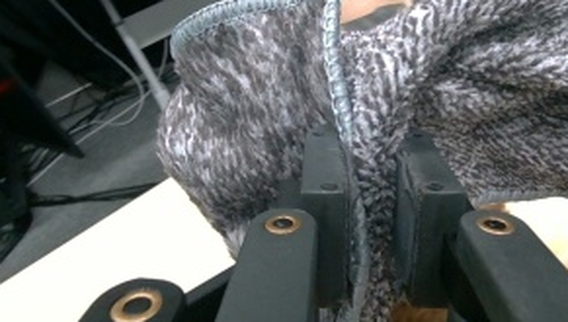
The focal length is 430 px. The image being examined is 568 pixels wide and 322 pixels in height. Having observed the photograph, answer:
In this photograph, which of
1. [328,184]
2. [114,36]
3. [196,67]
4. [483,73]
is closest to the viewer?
[328,184]

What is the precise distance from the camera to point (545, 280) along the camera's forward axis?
56mm

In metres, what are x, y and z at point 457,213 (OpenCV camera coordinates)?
(0.032, 0.010, 0.076)

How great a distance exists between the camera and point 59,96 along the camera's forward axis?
2.247 metres

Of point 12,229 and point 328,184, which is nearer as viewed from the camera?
point 328,184

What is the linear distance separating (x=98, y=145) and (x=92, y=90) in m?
0.459

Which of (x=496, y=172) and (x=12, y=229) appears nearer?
(x=496, y=172)

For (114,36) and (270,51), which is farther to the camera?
(114,36)

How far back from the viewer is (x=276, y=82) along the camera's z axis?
11.9 centimetres

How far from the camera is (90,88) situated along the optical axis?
2.263 meters

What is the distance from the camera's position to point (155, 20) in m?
1.966

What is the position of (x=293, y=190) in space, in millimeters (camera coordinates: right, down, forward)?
(2, 6, 93)

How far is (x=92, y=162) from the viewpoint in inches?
73.38

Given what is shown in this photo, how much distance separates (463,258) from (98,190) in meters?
1.798

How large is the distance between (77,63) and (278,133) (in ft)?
7.370

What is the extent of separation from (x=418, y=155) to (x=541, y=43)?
0.042 meters

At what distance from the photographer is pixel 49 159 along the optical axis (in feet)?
6.547

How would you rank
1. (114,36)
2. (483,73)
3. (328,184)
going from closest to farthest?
1. (328,184)
2. (483,73)
3. (114,36)

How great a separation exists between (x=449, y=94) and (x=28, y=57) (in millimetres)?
2370

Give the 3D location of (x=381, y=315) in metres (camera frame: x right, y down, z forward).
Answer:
(0.023, 0.035, 0.097)

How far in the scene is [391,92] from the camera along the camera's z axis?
9.0cm

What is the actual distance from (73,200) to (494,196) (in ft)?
5.903

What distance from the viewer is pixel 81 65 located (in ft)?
6.910
